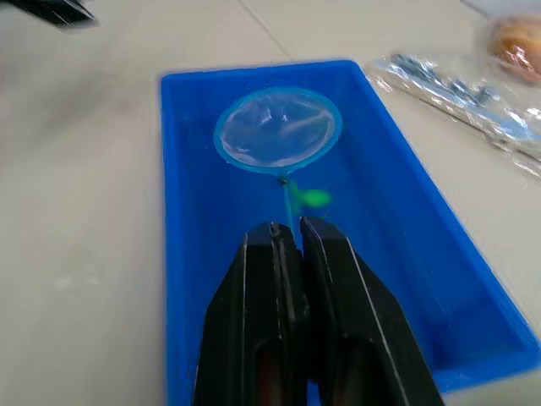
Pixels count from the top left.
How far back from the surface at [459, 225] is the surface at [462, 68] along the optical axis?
~21.3 cm.
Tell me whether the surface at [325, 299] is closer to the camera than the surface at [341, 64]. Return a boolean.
True
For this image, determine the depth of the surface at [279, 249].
~7.1 cm.
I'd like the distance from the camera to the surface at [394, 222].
~26.4 cm.
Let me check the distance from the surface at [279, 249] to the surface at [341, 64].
~28.2 cm.
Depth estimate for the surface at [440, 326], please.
~22.3 cm.
